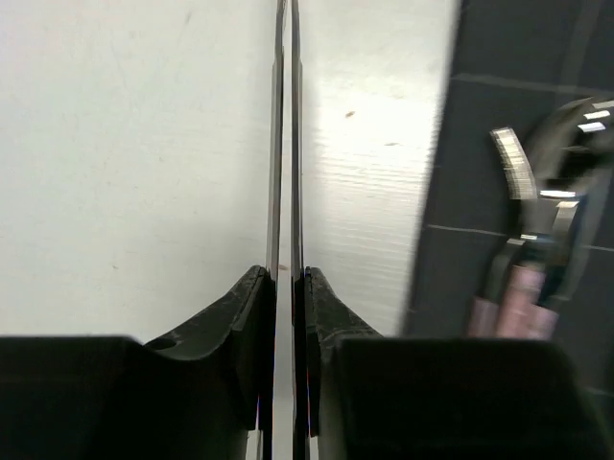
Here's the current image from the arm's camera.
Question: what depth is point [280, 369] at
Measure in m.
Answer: 0.243 m

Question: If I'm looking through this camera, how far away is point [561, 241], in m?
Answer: 0.218 m

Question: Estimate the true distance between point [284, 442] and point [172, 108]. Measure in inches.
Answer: 9.0 in

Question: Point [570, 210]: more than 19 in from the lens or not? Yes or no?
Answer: No

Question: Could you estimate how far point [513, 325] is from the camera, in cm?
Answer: 22.0 cm

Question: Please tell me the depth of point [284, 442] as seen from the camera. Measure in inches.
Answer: 9.7 in

